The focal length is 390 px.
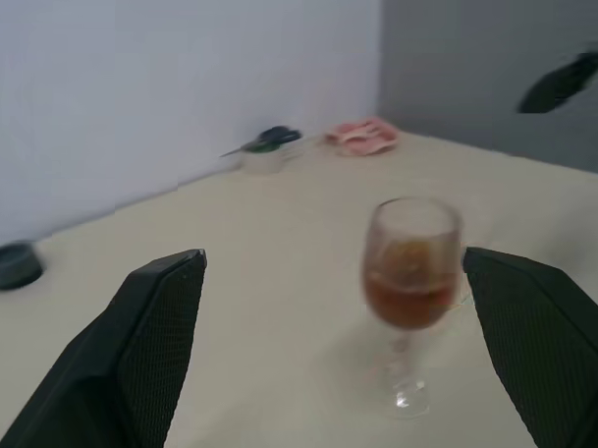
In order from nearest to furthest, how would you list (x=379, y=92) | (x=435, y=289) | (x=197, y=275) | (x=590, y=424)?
(x=590, y=424) → (x=197, y=275) → (x=435, y=289) → (x=379, y=92)

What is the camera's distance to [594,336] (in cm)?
6.1

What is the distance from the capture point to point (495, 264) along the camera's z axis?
0.089 meters

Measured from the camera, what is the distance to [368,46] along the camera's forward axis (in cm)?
101.7

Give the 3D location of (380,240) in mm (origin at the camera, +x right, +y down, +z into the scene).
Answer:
(52, 11, 249)

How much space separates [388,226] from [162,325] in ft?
0.620

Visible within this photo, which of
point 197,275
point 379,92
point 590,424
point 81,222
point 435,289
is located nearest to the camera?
point 590,424

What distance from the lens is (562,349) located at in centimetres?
6.6

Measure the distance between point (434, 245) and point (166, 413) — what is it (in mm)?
191

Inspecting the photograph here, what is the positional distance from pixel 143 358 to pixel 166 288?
0.049ft

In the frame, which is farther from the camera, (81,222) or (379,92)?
(379,92)

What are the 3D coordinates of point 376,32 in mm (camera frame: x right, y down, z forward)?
(205, -506, 1022)

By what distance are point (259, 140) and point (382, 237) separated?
60.7 centimetres

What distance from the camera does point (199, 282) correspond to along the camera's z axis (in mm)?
98

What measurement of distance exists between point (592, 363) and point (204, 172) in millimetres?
774

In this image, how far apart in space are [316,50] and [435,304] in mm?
786

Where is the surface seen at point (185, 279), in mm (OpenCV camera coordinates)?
(-26, 13, 87)

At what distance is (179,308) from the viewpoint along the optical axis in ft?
0.272

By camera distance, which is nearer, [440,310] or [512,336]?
[512,336]

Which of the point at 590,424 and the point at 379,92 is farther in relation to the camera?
the point at 379,92

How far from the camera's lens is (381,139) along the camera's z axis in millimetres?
869

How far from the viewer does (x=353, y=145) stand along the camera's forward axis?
0.847 meters

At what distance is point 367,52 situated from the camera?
1023mm
